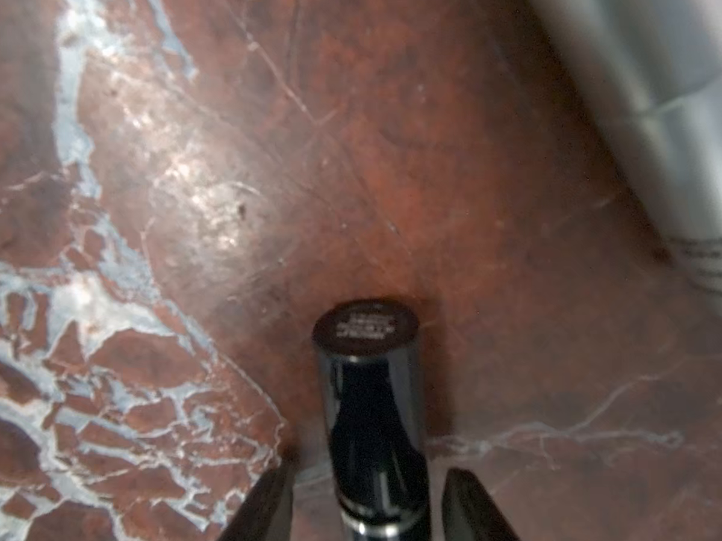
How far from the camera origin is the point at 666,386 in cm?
9.6

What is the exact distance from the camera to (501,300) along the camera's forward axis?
0.285 ft

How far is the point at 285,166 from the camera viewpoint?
76 millimetres

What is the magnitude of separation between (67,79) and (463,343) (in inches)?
3.50

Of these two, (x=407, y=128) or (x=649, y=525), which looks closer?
(x=407, y=128)

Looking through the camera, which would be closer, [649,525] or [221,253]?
[221,253]

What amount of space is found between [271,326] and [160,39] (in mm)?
54

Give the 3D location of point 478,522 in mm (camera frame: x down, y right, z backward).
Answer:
(43, 21, -75)

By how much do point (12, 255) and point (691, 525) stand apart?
178 mm

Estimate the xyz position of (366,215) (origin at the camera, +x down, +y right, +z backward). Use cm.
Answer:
(-1.0, 0.1, -7.9)

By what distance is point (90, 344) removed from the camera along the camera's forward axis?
8.8 cm

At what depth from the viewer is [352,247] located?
8.2cm

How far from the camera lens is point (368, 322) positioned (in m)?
0.079

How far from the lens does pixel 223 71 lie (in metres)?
0.069

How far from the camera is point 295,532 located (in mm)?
111
